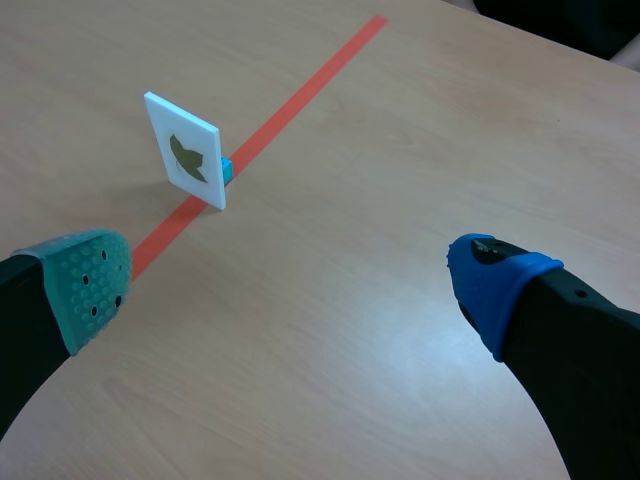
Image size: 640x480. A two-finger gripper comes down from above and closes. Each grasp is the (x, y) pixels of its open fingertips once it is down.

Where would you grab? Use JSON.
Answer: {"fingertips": [[145, 119], [232, 167]]}

